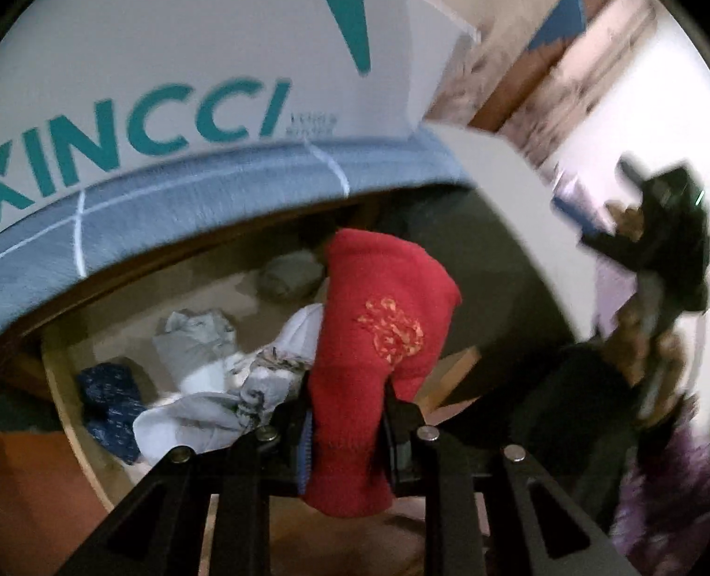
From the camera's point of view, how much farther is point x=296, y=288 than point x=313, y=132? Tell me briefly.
Roughly 20.4 cm.
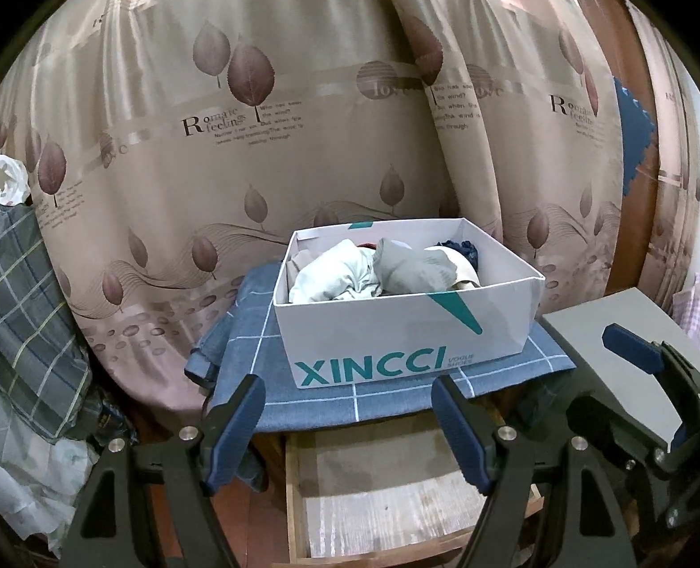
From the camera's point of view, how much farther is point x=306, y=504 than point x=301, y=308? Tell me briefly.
Roughly 9.4 cm.
